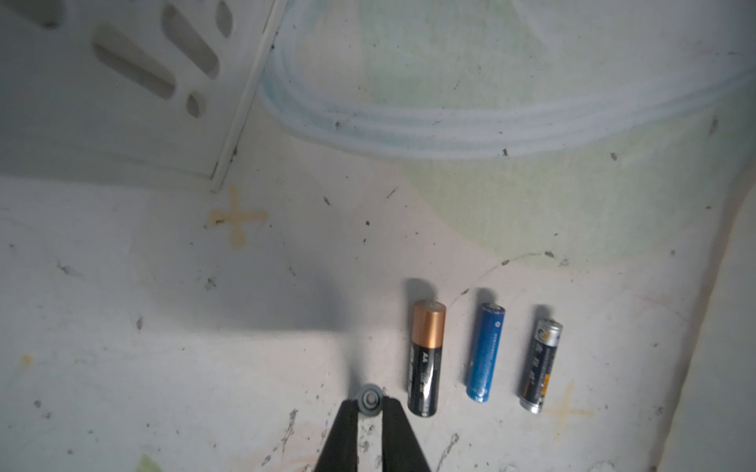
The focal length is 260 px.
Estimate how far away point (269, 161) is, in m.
0.110
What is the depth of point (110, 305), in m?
0.116
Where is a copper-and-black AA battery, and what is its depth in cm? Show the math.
Position in the image: (429, 317)
Edges: (420, 416), (430, 300)
Apparent span = √((430 - 420)² + (416 - 300)²) = 116 px
Real span ≈ 5.0 cm
Distance = focal length × real span / apparent span = 260 × 5.0 / 116 = 11.2 cm
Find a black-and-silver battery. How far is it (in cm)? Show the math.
Position in the image: (547, 333)
Edges: (527, 409), (551, 319)
Apparent span = √((551 - 527)² + (409 - 319)²) = 93 px
Real span ≈ 4.4 cm
Distance = focal length × real span / apparent span = 260 × 4.4 / 93 = 12.3 cm
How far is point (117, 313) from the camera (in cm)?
11.7
